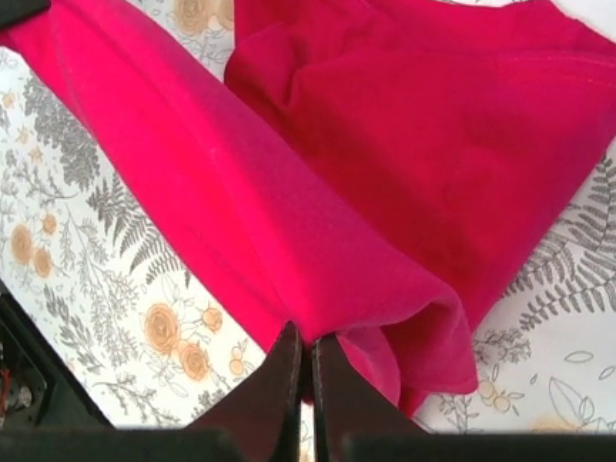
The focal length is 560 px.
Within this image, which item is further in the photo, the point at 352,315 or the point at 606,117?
the point at 606,117

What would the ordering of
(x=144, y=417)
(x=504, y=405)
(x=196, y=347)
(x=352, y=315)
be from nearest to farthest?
(x=352, y=315), (x=504, y=405), (x=196, y=347), (x=144, y=417)

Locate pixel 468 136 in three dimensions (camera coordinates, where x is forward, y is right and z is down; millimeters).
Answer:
(279, 80, -47)

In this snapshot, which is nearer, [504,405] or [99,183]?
[504,405]

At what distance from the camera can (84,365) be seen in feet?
1.623

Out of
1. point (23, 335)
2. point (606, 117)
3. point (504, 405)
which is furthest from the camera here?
point (23, 335)

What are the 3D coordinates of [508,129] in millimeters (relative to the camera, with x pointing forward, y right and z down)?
(266, 95, -48)

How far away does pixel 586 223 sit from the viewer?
0.844 ft

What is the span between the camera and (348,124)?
315 millimetres

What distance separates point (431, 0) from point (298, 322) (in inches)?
8.84

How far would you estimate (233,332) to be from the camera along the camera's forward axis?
0.389 metres

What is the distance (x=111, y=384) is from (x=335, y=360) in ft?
1.366

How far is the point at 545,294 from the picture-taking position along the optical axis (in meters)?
0.269

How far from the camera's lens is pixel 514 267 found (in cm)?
26.9

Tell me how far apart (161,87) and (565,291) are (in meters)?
0.201

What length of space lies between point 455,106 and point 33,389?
0.479 metres

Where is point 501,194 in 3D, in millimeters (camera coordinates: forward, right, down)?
(269, 93, -17)

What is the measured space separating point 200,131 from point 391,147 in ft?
0.495

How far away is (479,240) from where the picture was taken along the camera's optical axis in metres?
0.274

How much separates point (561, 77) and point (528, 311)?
111 mm

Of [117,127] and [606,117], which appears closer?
[117,127]

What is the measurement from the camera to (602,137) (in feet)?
0.812

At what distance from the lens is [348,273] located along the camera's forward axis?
148 millimetres
